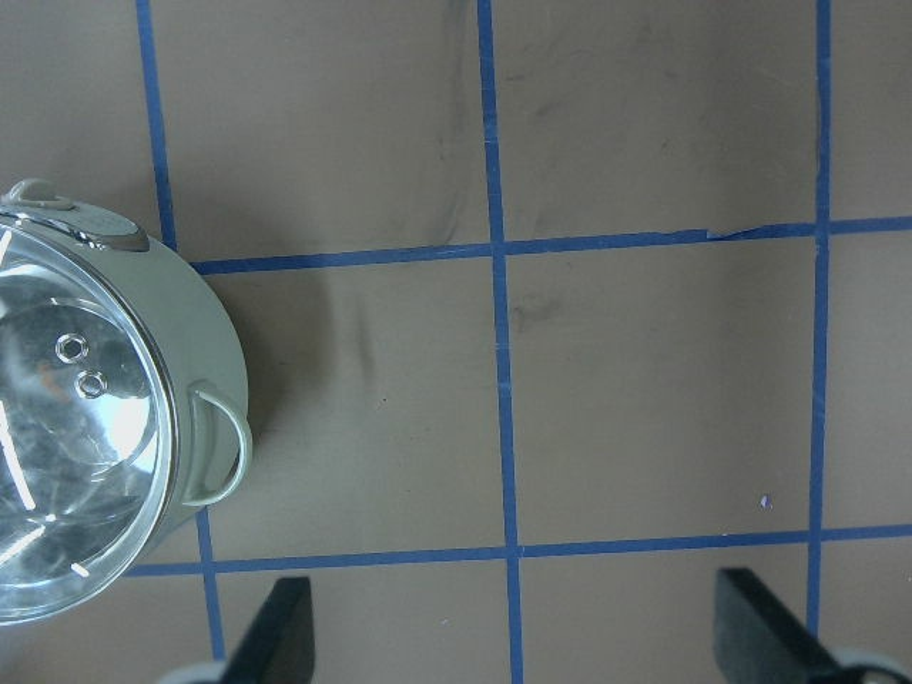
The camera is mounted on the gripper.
The lid at x=83, y=398 lies roughly 39.2 centimeters from the fingertips.
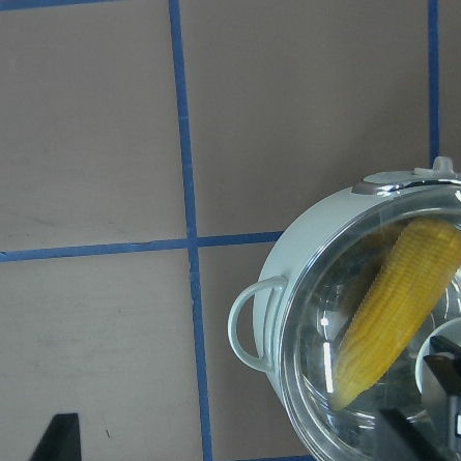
The lid at x=308, y=403 lies roughly 22.7 centimeters from the fingertips.
